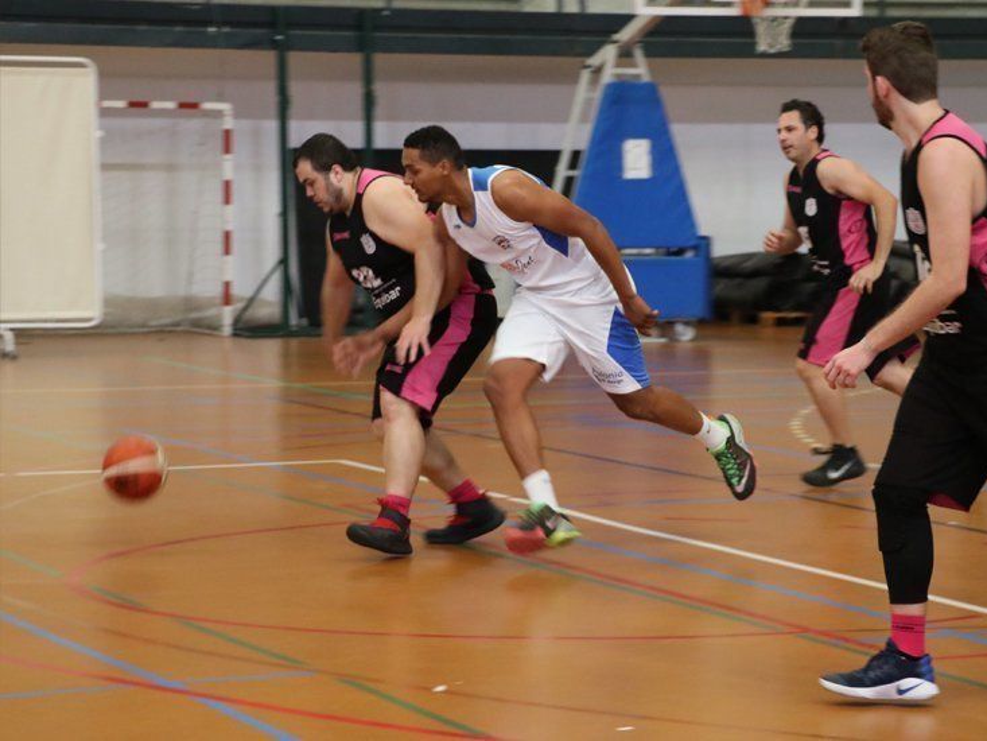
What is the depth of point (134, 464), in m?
11.326
